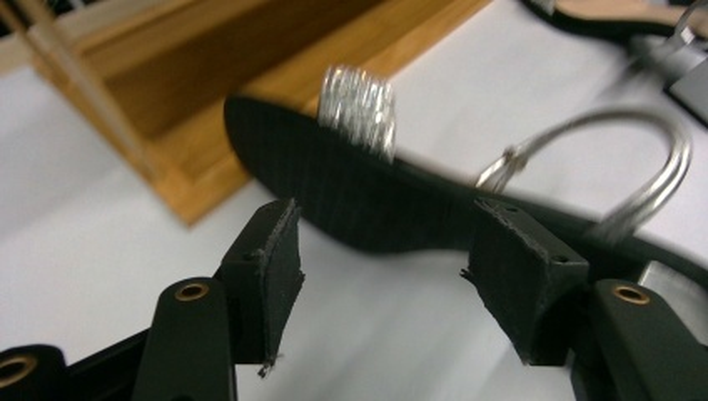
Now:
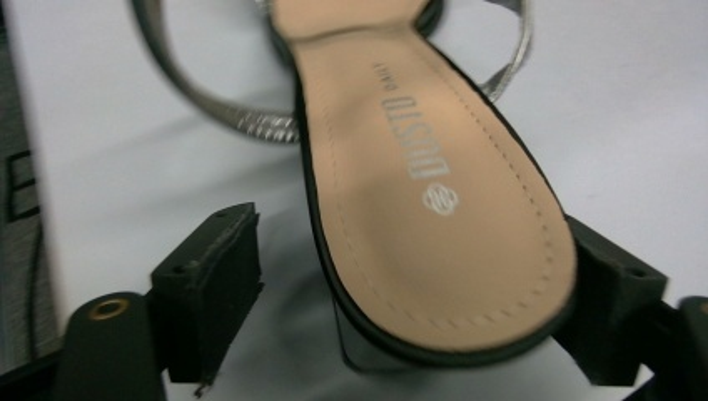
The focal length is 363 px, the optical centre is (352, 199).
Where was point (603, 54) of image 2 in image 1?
[463, 322]
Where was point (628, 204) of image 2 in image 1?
out of view
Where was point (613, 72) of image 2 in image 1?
[476, 344]
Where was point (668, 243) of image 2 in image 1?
out of view
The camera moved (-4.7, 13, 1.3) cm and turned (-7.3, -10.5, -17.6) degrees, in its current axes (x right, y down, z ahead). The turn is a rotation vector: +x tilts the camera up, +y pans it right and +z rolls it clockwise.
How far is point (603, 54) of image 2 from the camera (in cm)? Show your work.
Same point in image 1: (463, 322)
Lens distortion: small
Corrected for the turn = (463, 322) rotated by (7.3, 10.5, 17.6) degrees = (496, 317)
Parallax in y = 317 - 54 = 263 px
Pixels from centre = 317 - 199 = 118 px
Depth = (focal length * move down - pixels from centre * move ahead) / parallax = (363 * 13 - 118 * 1.3) / 263 = (4719 - 153.4) / 263 = 4565.6 / 263 = 17.4 cm
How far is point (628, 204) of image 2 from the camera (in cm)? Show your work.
Same point in image 1: out of view, so can't triangulate
Estimated depth ≈ 13.6 cm
